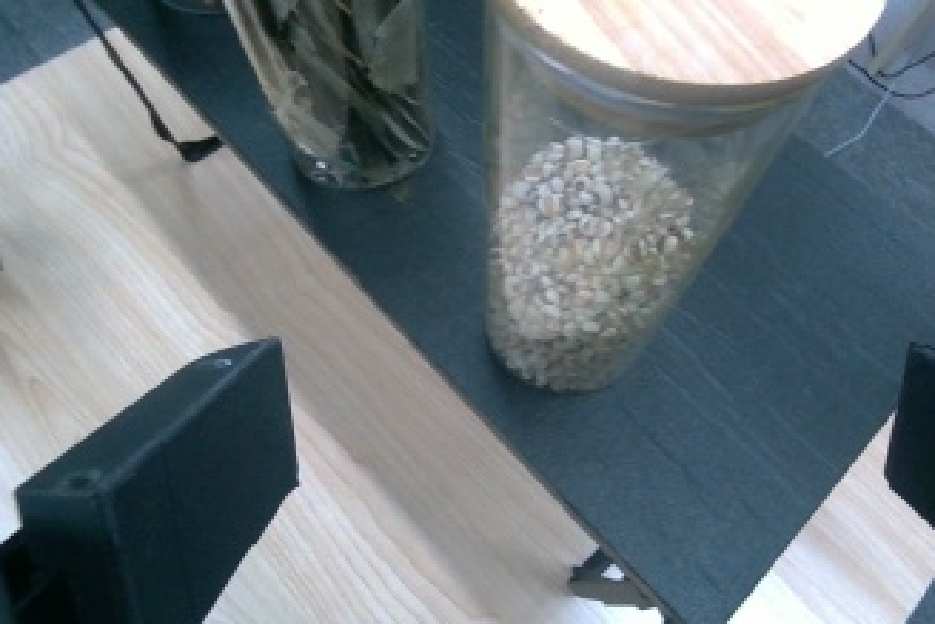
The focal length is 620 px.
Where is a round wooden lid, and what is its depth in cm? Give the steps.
Location: (688, 41)
Edge pixels: (531, 41), (859, 41)
Size in the image = 859 − 531 = 328 px
Real size ≈ 5.4 cm
Distance = focal length × real size ÷ size in the image = 620 × 5.4 ÷ 328 = 10.2 cm
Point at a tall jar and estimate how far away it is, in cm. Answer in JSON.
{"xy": [657, 72], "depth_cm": 9.8}
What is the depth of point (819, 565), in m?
0.432
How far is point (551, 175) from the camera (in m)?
0.128
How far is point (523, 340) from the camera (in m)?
0.206
